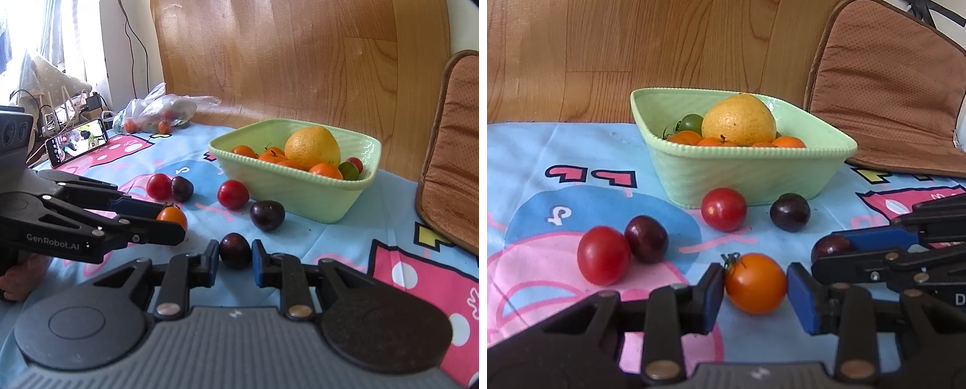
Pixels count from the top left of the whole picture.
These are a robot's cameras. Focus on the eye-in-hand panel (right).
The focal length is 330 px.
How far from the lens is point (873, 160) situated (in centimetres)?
35.1

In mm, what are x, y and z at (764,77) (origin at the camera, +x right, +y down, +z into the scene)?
(49, -161, 431)

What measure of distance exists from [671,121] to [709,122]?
0.243 ft

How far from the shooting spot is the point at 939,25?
436 mm

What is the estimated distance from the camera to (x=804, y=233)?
0.736 ft

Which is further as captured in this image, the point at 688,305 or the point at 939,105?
the point at 939,105

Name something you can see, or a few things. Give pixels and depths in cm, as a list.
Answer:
- green bowl [743,173]: 21.3 cm
- big yellow citrus [739,121]: 26.3 cm
- orange tomato [755,283]: 14.6 cm
- brown cushion [893,89]: 46.2 cm

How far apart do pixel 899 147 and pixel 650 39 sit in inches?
14.33

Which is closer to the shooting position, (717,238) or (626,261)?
(626,261)

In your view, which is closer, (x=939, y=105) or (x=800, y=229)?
(x=800, y=229)

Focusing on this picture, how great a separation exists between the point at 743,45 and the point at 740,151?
0.26 metres

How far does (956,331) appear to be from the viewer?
0.07 meters

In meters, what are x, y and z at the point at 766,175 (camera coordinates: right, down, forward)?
(0.027, -0.013, 0.221)

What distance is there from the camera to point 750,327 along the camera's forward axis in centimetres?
15.1

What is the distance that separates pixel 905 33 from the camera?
1.349ft

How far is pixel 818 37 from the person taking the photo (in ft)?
1.35

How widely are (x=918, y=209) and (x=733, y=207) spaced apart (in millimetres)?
119

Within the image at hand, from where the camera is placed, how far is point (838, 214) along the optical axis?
0.25 metres
